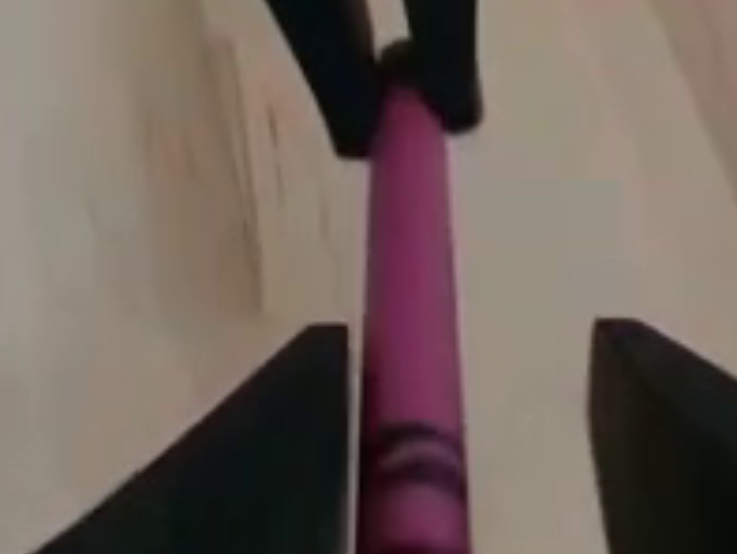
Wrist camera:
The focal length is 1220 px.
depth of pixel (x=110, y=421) 23.9 cm
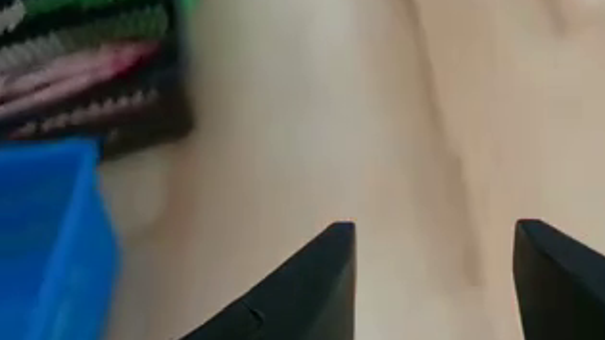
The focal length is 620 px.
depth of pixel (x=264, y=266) 26.8 cm
